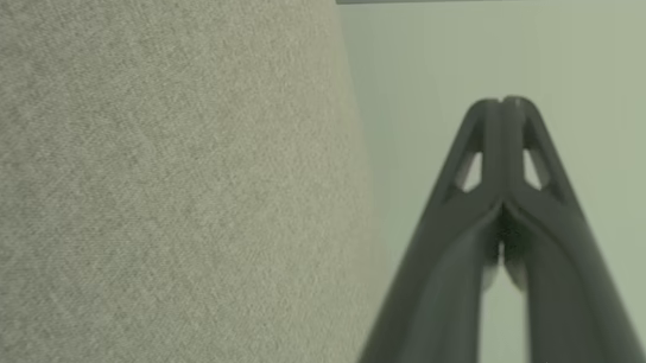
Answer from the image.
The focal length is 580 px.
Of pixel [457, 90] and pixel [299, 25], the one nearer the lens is pixel [299, 25].
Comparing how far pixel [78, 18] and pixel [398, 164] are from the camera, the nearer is pixel [78, 18].
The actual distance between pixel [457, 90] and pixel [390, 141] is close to 15.1 centimetres.
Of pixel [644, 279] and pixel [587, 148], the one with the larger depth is pixel [644, 279].
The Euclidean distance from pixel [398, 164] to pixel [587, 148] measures 30.6 centimetres.
